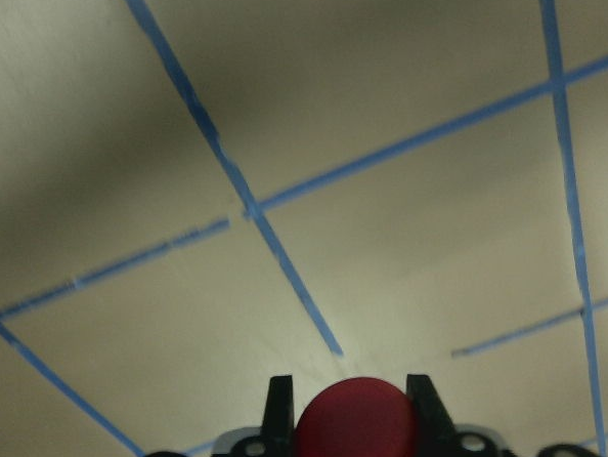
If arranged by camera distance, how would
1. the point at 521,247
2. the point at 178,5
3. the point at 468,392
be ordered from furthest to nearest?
1. the point at 468,392
2. the point at 521,247
3. the point at 178,5

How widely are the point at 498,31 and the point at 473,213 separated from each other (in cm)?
13.5

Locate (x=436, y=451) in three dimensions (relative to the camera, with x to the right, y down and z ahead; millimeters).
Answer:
(32, 54, 115)

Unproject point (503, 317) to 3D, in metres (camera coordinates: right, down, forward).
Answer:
(0.183, 0.081, 0.432)

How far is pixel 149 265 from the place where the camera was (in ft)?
1.22

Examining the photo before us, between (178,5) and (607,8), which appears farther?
(607,8)

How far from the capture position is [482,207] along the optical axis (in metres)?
0.37

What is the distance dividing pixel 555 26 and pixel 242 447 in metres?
0.32

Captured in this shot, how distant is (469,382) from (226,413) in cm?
24.5

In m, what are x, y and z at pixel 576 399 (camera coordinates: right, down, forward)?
(0.295, 0.184, 0.505)

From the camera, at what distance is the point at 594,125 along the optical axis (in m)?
0.34

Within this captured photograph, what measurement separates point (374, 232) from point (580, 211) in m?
0.17

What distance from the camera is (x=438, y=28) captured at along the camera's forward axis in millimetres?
300

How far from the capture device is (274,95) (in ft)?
1.03

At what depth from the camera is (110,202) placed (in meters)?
0.34

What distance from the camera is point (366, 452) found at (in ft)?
0.43

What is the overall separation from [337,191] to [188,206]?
0.360 ft

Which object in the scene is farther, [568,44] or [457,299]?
[457,299]

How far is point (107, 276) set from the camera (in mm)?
375

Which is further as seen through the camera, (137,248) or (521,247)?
(521,247)

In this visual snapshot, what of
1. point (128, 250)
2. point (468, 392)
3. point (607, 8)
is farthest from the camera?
point (468, 392)

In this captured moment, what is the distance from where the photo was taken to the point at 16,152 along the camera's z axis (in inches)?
12.50

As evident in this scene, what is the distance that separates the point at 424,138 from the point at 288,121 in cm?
9.8
